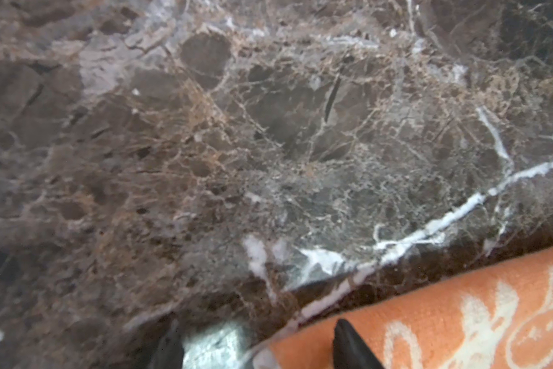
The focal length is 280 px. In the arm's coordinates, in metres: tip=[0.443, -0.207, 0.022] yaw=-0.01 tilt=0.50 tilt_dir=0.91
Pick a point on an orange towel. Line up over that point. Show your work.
Orange towel: at (525, 343)
Spot straight below the gripper: (242, 317)
Error right in the image: about 0.145 m
Error up in the image: about -0.034 m
Image right, in the arm's axes = (cos(yaw), sin(yaw)) = (cos(-0.01), sin(-0.01)) = (1.000, -0.010)
Image up, in the arm's axes = (-sin(yaw), cos(yaw)) = (0.010, 1.000)
Move = error right * image right + error up * image up = 0.145 * (1.000, -0.010) + (-0.034) * (0.010, 1.000) = (0.145, -0.035) m
Target = tip + move = (0.443, -0.207) + (0.145, -0.035) = (0.588, -0.242) m
Distance to move = sqrt(0.145^2 + (-0.035)^2) = 0.149 m
Lined up before the move (within 0.02 m)? 0.149 >= 0.02, so no
